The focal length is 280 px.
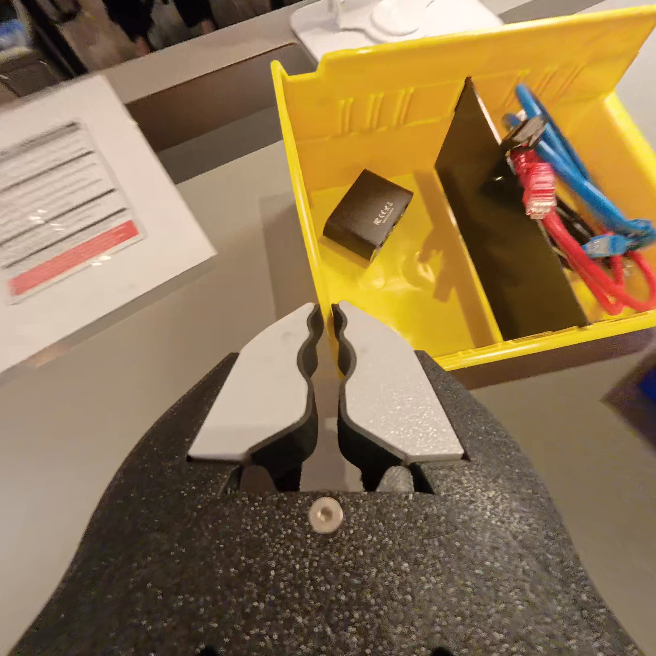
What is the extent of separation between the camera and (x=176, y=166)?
0.930ft

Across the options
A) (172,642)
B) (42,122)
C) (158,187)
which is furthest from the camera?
(42,122)

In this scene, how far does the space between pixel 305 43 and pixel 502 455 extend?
17.99 inches

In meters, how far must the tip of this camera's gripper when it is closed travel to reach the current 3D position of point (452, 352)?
0.126

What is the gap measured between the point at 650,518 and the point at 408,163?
0.330 metres

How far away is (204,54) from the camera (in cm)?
32.8

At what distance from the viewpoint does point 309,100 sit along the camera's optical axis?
0.186m

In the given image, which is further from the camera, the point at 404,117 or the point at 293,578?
the point at 404,117

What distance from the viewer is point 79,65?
127.3 cm

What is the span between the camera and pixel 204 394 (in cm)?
7.8

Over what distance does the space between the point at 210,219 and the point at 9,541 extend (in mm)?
288

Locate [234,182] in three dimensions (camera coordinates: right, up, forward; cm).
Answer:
(-9.4, 14.7, 27.8)

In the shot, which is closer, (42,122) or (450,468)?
(450,468)

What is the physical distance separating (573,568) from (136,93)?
0.478m

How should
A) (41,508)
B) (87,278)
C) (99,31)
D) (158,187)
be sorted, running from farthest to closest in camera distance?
(99,31), (158,187), (87,278), (41,508)

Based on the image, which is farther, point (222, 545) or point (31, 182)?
point (31, 182)

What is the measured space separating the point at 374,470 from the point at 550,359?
0.235 meters

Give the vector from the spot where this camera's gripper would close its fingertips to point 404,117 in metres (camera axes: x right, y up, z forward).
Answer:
(0.058, 0.150, 0.065)

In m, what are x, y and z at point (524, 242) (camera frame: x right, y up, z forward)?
(0.127, 0.056, 0.178)

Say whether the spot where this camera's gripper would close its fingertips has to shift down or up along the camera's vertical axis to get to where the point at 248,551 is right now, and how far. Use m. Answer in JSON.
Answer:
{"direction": "down", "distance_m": 0.047}

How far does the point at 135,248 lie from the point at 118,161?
10.7 centimetres

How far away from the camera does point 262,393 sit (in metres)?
0.079

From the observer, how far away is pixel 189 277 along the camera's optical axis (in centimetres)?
25.0

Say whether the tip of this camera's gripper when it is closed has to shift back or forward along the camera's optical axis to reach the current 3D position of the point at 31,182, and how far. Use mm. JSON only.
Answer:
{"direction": "forward", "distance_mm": 132}

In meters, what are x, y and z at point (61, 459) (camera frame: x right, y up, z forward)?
(-0.202, -0.099, 0.209)

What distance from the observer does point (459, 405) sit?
7.5 cm

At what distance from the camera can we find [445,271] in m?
0.234
